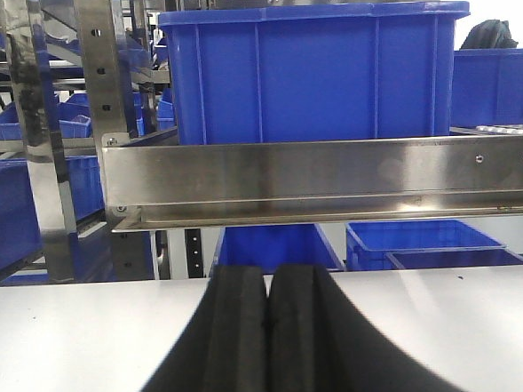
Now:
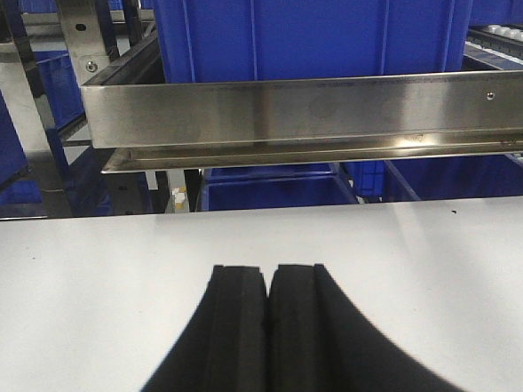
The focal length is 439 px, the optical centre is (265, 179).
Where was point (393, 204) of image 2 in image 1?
[399, 271]
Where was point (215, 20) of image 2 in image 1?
[225, 89]
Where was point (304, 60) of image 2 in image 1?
[304, 124]
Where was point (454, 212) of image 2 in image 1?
[460, 277]
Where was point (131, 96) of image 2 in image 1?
[147, 156]
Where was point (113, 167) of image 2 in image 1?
[123, 227]
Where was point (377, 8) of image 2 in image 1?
[367, 80]
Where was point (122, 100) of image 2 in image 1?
[139, 159]
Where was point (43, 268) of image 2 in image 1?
[43, 326]
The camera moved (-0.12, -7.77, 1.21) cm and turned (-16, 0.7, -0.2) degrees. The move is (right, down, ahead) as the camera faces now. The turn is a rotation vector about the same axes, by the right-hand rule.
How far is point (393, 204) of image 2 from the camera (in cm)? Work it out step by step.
In image 1: (399, 271)
Lens distortion: small
With the camera's turn undone = (399, 271) rotated by (16, -0.7, 0.2) degrees = (391, 147)
Disparity in y = 147 - 204 = -57 px
Pixels from centre = 147 - 179 = -32 px
Depth = (focal length · move down - pixels from centre · move ahead) / disparity = (439 · (-7.77) - (-32) · 1.21) / (-57) = (-3411.03 - (-38.72)) / (-57) = -3372.31 / (-57) = 59.2 cm
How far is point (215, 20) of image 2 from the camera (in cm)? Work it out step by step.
In image 1: (225, 89)
Lens distortion: small
With the camera's turn undone = (225, 89) rotated by (16, -0.7, 0.2) degrees = (216, -51)
Disparity in y = -51 - 20 = -71 px
Pixels from centre = -51 - 179 = -230 px
Depth = (focal length · move down - pixels from centre · move ahead) / disparity = (439 · (-7.77) - (-230) · 1.21) / (-71) = (-3411.03 - (-278.3)) / (-71) = -3132.73 / (-71) = 44.1 cm
